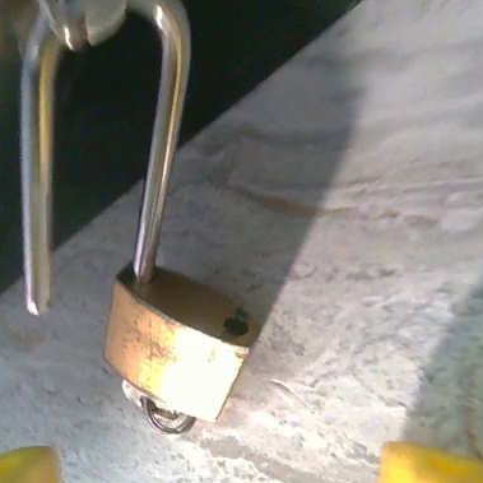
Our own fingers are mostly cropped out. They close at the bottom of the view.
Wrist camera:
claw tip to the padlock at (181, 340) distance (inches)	1.0
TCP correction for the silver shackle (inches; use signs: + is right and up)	(-0.7, 3.0)
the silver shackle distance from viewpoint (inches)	2.4
